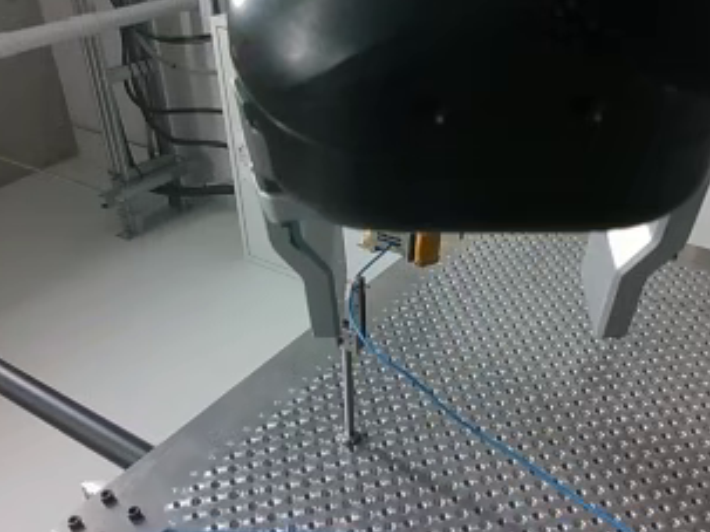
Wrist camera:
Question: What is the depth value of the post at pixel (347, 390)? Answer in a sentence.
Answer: That's 0.58 metres.

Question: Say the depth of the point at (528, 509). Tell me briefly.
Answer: 0.54 metres from the camera.

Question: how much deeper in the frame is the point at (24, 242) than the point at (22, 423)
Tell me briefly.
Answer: Looks like 0.65 metres.

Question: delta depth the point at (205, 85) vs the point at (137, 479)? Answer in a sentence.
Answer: It's 1.68 metres farther away.

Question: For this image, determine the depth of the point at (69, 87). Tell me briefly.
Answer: 2.74 metres, roughly.

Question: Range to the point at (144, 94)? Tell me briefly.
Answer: Roughly 2.26 metres.

